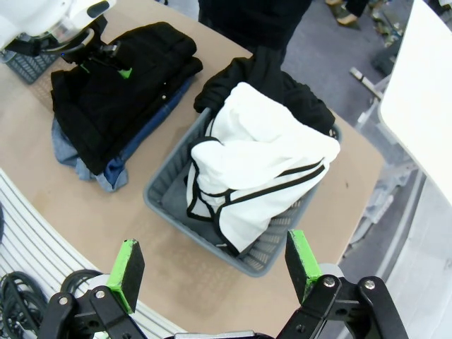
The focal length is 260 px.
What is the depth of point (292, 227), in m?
0.384
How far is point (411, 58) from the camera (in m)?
0.731
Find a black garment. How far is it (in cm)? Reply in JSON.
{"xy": [102, 109], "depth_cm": 41.6}
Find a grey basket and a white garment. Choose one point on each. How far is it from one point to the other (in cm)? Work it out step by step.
Grey basket: at (258, 260), depth ≈ 41.1 cm
White garment: at (256, 152), depth ≈ 38.2 cm
Gap in the image plane ≈ 17.8 cm
Depth gap = 41.1 - 38.2 = 2.9 cm
Distance = √(gap in the image plane² + depth gap²) = √(17.8² + 2.9²) = 18.0 cm
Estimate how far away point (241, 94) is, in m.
0.402
